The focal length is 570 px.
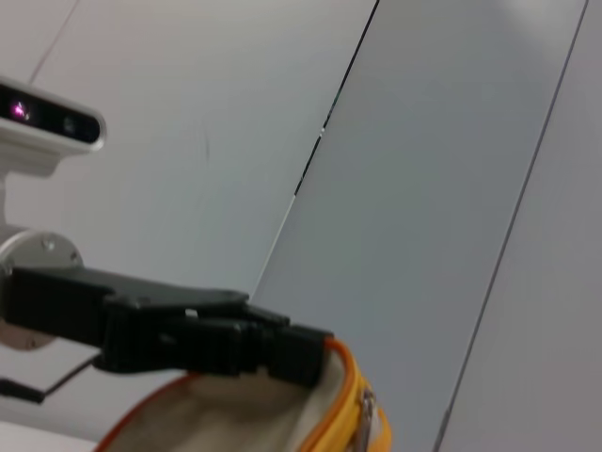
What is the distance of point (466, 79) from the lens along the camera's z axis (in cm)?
74.3

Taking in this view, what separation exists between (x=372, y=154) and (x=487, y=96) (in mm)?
179

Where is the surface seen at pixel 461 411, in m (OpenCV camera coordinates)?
(0.149, 0.178, 0.556)

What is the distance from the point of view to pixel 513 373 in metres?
0.535

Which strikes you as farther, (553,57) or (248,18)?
(248,18)

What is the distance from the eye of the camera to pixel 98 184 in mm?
742

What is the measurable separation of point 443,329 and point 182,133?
443 mm

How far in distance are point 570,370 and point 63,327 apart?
0.430 metres

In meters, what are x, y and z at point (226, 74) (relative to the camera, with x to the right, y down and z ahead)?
(-0.117, -0.221, 0.827)

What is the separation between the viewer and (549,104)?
2.084 feet

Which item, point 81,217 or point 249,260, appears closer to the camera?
point 81,217

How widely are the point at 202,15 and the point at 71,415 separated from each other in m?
0.569

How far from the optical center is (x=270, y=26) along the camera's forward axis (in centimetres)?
86.0

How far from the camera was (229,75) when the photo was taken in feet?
2.723

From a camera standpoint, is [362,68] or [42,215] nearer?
[42,215]

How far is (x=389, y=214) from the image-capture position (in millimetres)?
739

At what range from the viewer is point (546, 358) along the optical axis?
51.9 centimetres

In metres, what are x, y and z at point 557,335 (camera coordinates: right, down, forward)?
(0.226, 0.098, 0.520)

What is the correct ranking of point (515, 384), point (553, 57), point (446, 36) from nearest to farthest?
point (515, 384)
point (553, 57)
point (446, 36)

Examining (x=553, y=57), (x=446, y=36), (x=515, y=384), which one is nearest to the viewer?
(x=515, y=384)

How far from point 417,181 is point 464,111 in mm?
105

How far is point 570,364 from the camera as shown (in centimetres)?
50.1

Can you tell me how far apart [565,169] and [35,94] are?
503mm
